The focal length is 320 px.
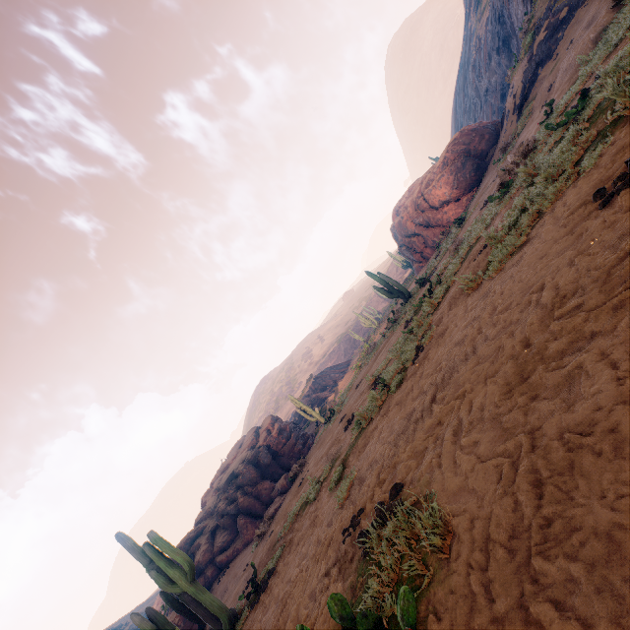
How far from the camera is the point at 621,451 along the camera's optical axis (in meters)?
1.50

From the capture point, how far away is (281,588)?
19.5 ft

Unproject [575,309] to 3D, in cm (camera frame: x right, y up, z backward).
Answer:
(211, 4, -255)

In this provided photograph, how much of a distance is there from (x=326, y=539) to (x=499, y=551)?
4206 millimetres

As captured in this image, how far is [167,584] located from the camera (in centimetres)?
785

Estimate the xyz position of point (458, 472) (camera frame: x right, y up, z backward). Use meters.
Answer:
(1.23, -1.35, -2.70)

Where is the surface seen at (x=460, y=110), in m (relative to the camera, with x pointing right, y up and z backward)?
(25.06, 35.26, -54.38)

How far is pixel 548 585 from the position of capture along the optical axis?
144 cm

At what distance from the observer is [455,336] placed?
5246 mm

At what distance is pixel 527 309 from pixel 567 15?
20060mm

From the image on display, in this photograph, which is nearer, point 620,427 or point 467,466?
point 620,427

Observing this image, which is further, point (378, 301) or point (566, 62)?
point (378, 301)

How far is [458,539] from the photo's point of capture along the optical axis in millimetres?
2184

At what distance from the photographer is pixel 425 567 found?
7.62ft

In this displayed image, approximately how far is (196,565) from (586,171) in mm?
23799

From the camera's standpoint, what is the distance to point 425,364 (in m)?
5.92

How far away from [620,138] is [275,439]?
2151 cm

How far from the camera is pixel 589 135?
486cm

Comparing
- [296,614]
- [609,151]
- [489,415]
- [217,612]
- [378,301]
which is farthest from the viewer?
[378,301]

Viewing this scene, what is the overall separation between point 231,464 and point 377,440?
20542 millimetres

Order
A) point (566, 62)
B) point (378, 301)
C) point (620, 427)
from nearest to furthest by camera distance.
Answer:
1. point (620, 427)
2. point (566, 62)
3. point (378, 301)

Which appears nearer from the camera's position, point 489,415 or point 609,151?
point 489,415

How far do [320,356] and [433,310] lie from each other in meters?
64.8
